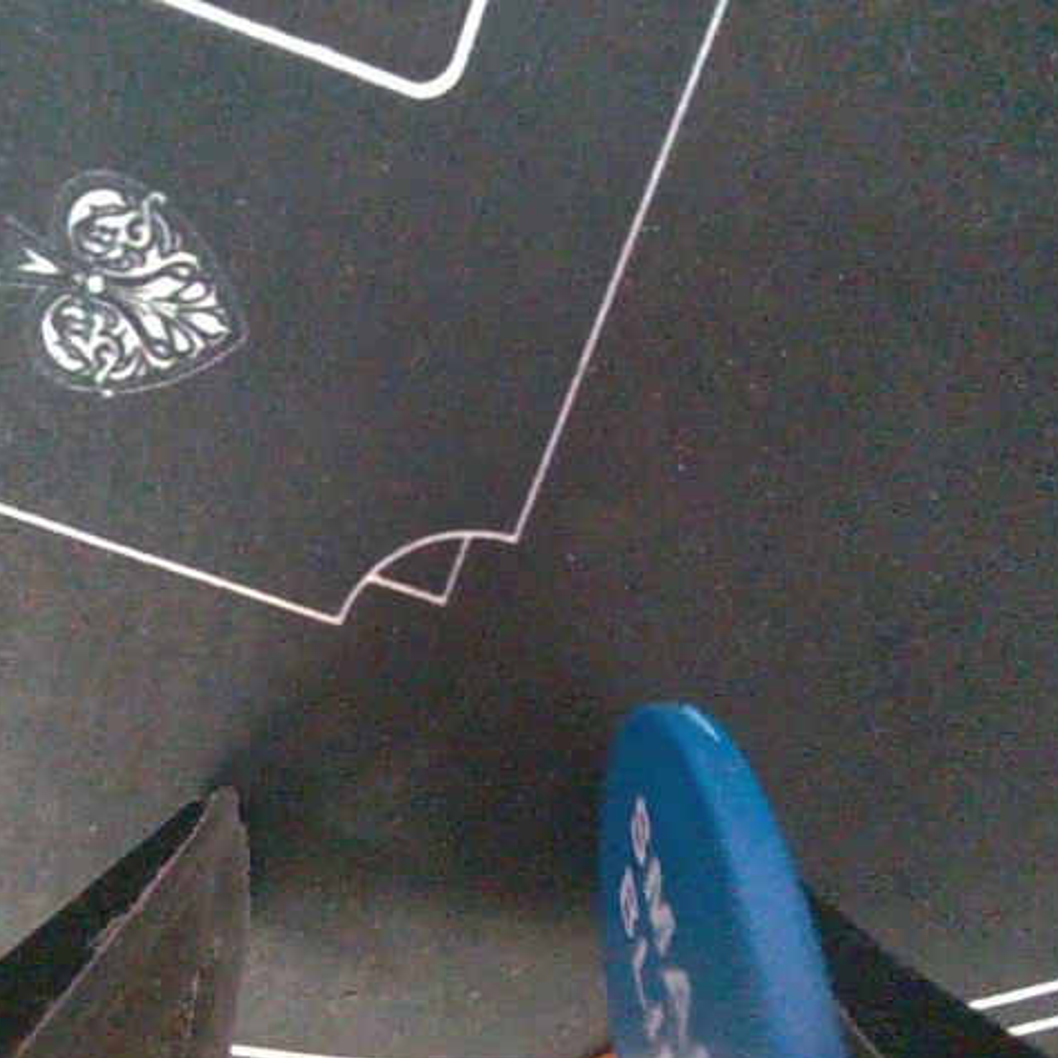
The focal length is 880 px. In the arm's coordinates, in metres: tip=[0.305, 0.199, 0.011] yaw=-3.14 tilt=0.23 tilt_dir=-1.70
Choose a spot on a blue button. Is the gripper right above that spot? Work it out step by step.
Blue button: at (697, 916)
Spot straight below the gripper: (444, 842)
Offset right in the image: about 0.018 m
Offset up in the image: about 0.011 m (measured parallel to the ground, though from here the point appears below the landing spot)
Image right, in the arm's axes = (cos(yaw), sin(yaw)) = (cos(-3.14), sin(-3.14)) = (-1.000, -0.002)
Image up, in the arm's axes = (-sin(yaw), cos(yaw)) = (0.002, -1.000)
Move = offset right * image right + offset up * image up = 0.018 * (-1.000, -0.002) + 0.011 * (0.002, -1.000) = (-0.018, -0.011) m
Target = tip + move = (0.305, 0.199) + (-0.018, -0.011) = (0.287, 0.188) m
Length of the move = sqrt((-0.018)^2 + (-0.011)^2) = 0.021 m
Lined up (within 0.02 m)? 0.021 >= 0.02, so no
